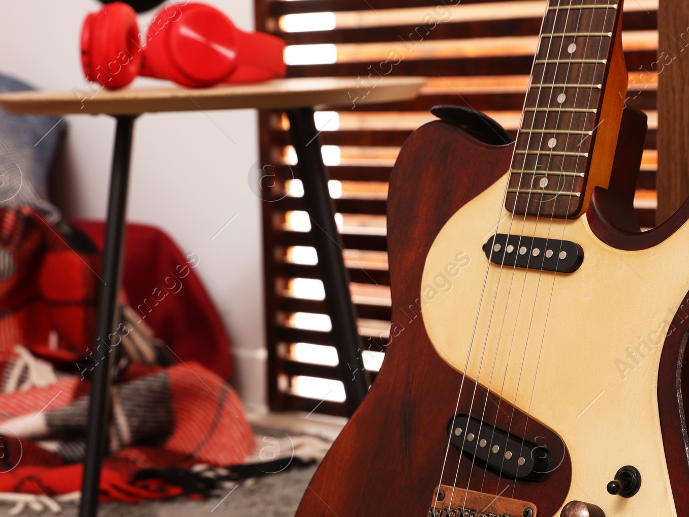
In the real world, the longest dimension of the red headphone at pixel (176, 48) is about 0.6 feet.
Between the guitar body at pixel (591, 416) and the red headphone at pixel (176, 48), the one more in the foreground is the guitar body.
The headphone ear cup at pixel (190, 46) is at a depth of 4.3 feet.
